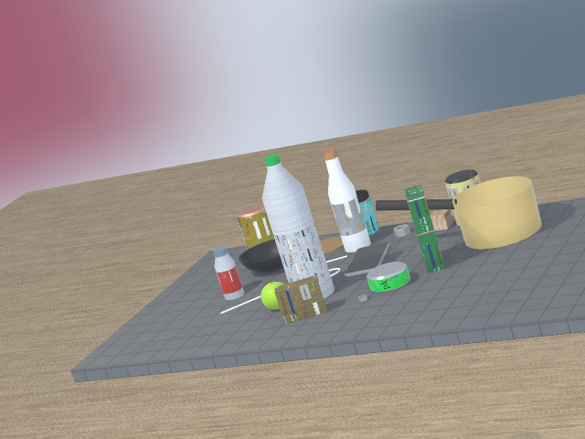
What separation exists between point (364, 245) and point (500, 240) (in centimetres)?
37.2

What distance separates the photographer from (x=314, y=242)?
3.172m

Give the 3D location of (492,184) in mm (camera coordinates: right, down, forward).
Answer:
(427, -75, 3303)

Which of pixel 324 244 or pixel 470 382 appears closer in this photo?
pixel 324 244

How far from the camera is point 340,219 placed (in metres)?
3.412

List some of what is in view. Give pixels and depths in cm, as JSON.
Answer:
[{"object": "cube", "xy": [441, 219], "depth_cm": 338.1}, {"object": "bowl", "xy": [262, 258], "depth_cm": 353.3}]

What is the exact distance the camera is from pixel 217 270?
335.3cm

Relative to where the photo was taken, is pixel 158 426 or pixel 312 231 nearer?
pixel 312 231

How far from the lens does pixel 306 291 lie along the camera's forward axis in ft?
10.154

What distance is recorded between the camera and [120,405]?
5.599m

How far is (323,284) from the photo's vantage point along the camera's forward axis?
3188 millimetres

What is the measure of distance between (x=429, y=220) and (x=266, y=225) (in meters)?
0.573

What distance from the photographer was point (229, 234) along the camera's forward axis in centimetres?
731.2

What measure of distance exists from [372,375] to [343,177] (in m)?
1.884

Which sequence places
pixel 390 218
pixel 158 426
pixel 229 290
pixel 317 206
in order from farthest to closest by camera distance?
pixel 317 206
pixel 390 218
pixel 158 426
pixel 229 290

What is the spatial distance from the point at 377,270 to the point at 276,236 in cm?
21.9

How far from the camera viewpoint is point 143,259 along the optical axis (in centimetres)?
734.7

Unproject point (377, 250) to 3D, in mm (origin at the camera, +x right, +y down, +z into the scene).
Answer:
(184, 67, 3365)
